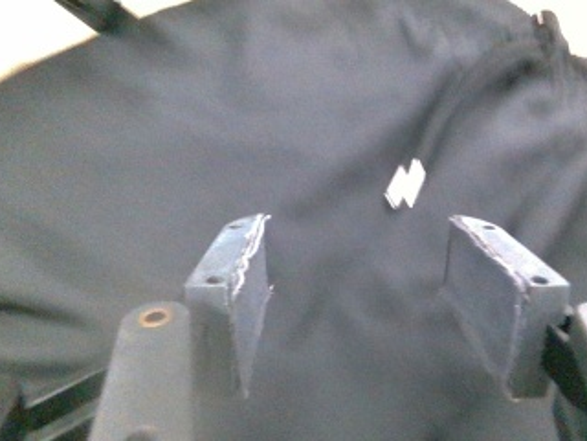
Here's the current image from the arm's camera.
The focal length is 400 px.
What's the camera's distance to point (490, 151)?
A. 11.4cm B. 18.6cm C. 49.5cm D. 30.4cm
B.
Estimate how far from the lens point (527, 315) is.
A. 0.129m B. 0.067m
B.
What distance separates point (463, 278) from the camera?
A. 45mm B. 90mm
B.
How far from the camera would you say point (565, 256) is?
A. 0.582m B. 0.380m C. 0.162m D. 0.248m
C.
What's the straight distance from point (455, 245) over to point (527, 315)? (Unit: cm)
3.0cm.
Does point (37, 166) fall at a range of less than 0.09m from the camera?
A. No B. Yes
A.
